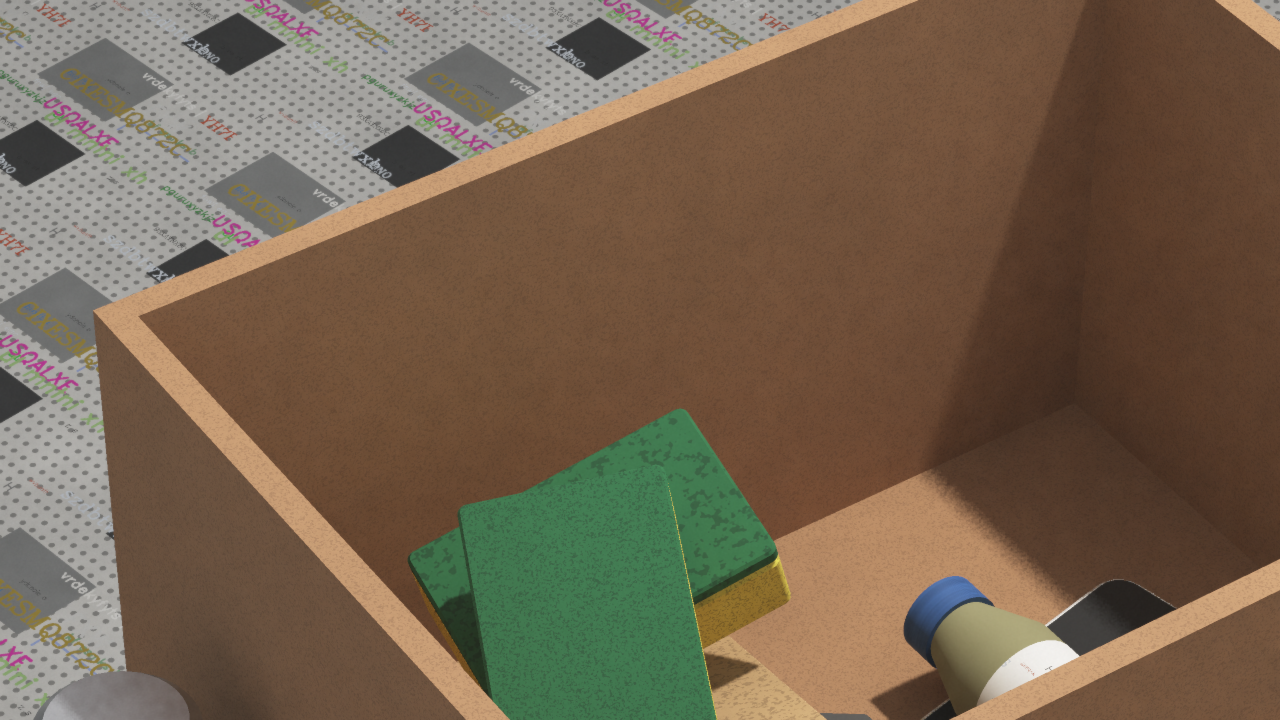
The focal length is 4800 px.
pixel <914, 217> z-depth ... 1.66 metres
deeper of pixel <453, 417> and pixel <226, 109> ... pixel <226, 109>
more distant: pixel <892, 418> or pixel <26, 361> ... pixel <26, 361>
